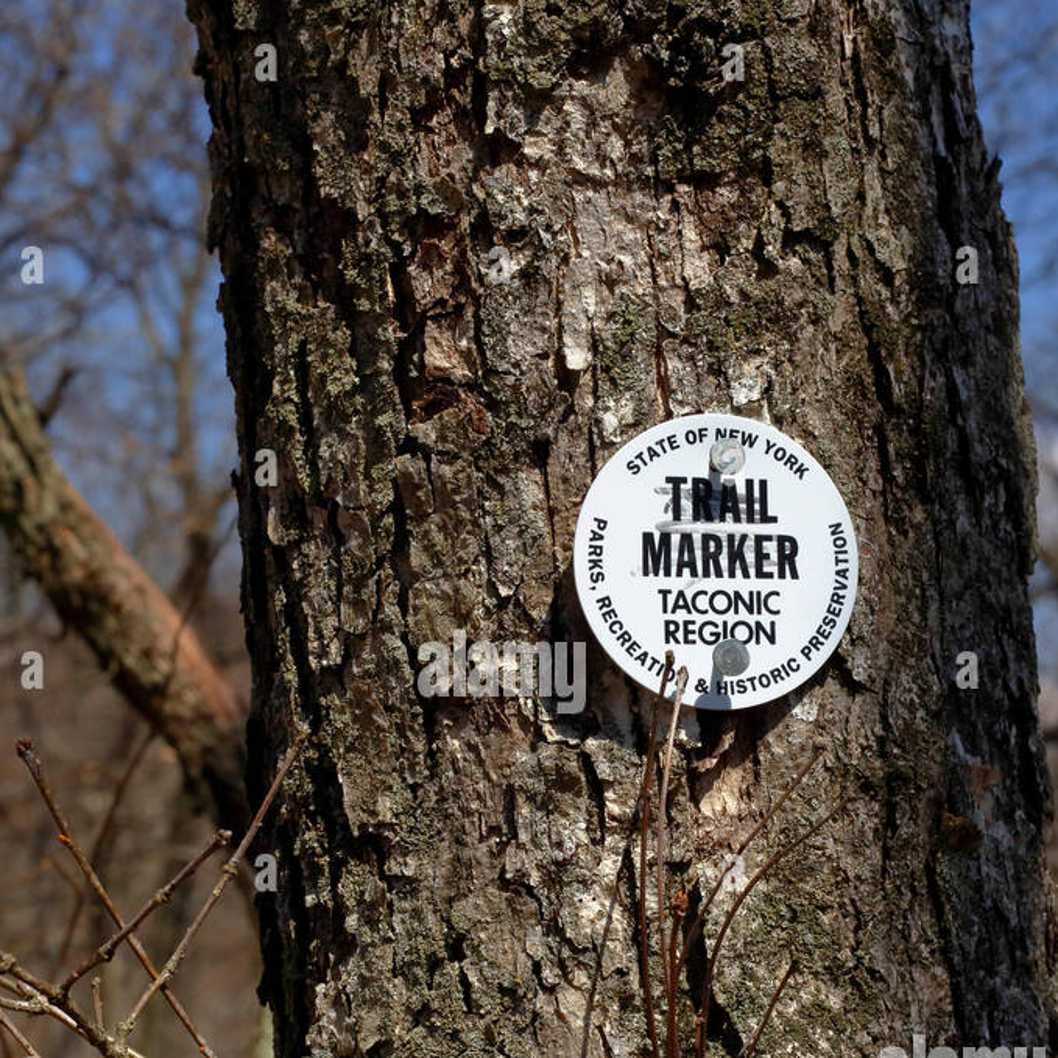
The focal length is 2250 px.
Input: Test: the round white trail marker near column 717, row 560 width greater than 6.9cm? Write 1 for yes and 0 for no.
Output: 1
